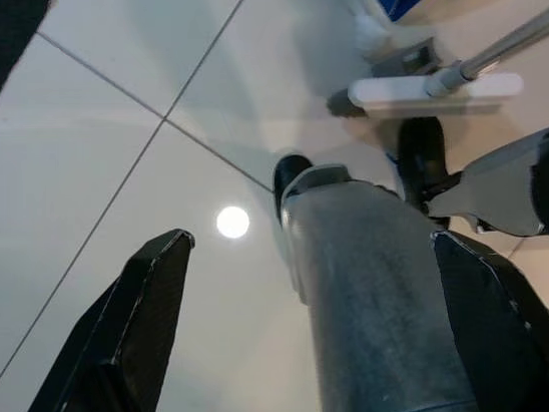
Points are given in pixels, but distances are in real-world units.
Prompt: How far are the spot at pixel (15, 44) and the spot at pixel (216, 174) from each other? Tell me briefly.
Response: About 35.1 cm apart.

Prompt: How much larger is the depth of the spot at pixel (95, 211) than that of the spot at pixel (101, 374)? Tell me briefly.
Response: About 56.5 cm.

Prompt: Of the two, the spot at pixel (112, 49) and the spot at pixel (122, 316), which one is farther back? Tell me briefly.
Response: That would be the spot at pixel (112, 49).

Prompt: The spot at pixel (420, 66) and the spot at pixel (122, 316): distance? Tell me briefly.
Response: I get 60.4 cm.

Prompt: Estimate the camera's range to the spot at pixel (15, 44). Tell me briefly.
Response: Somewhere near 59.3 cm.

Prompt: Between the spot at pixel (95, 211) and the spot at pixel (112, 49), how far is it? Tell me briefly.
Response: roughly 24.6 cm

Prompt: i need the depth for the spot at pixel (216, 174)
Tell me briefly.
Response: Estimated at 62.6 cm.

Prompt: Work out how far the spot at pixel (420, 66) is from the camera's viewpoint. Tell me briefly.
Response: Roughly 58.0 cm from the viewpoint.

